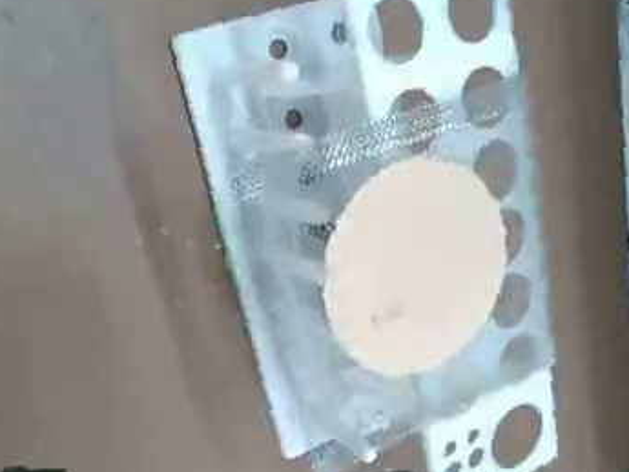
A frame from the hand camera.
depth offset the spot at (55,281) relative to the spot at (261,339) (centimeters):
-4.7
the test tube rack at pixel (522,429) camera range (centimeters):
31.7
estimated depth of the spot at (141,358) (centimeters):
32.5
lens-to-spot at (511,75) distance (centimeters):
27.7
